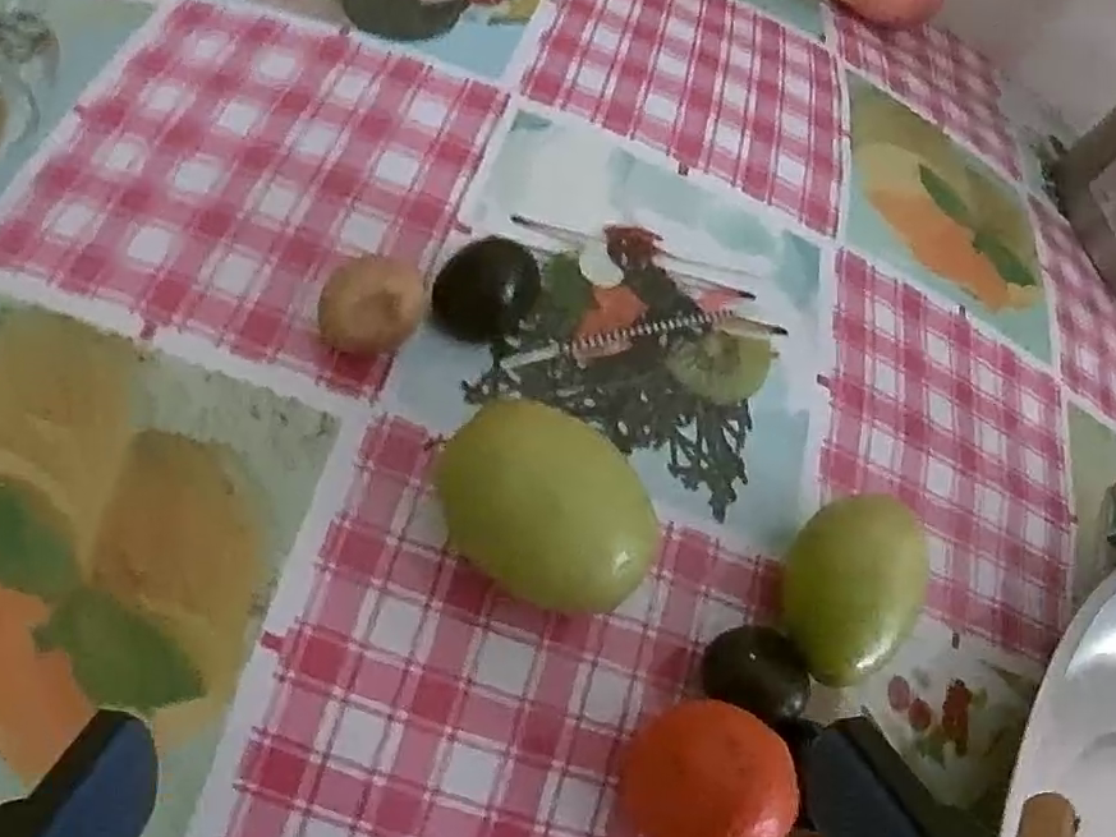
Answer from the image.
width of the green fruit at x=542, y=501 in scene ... 5.0cm
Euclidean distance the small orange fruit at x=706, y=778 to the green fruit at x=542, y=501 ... 6.6cm
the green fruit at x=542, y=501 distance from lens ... 15.9cm
